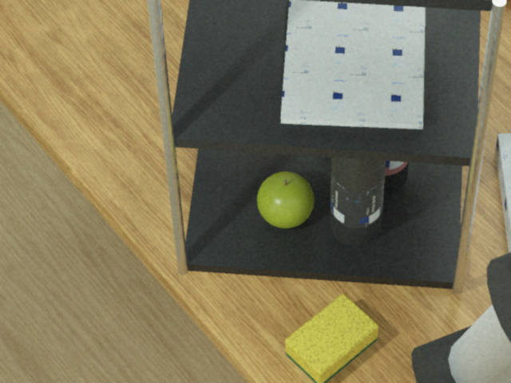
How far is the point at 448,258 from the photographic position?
2.034 m

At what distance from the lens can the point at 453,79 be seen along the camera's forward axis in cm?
186.4

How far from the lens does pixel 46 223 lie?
285.7 centimetres

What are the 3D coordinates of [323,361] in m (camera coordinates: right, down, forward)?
(0.076, 0.188, 1.942)

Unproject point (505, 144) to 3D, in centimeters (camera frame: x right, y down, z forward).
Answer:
(29.8, -5.6, 209.6)

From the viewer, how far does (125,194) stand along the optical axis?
211.2cm

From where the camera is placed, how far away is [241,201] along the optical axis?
2.084 metres

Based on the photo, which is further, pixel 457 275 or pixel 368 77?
pixel 457 275

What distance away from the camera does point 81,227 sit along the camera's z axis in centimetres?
285.2

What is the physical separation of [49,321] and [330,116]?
1.050 meters

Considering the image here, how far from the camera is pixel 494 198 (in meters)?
2.097

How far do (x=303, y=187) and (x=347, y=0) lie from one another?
445 millimetres

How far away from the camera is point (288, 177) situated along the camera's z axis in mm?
2030

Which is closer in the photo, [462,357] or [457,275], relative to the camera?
[462,357]

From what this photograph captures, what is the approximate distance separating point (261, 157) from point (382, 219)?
0.554ft

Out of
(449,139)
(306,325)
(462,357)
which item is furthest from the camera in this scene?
(306,325)

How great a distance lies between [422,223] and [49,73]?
1.699 ft

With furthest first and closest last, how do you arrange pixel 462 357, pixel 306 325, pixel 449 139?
1. pixel 306 325
2. pixel 449 139
3. pixel 462 357

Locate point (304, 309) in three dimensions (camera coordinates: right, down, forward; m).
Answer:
(0.056, 0.136, 2.018)

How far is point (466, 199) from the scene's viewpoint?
73.40 inches

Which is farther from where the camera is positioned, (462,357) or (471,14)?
(471,14)

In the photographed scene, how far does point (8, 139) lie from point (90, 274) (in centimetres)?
30.7
